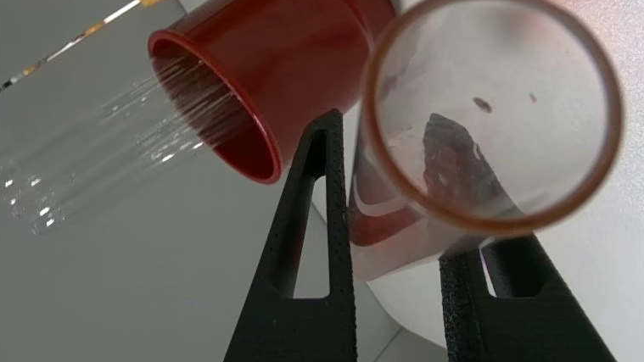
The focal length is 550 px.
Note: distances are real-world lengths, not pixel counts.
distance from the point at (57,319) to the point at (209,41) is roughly 0.285 metres
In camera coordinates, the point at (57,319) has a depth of 0.400 metres.
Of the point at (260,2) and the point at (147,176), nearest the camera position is the point at (260,2).
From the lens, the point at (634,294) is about 0.268 metres away.
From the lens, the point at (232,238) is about 0.468 metres away.
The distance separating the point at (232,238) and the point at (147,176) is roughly 0.092 metres.
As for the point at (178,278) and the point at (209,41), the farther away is the point at (178,278).
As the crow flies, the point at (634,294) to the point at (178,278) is 0.325 metres.
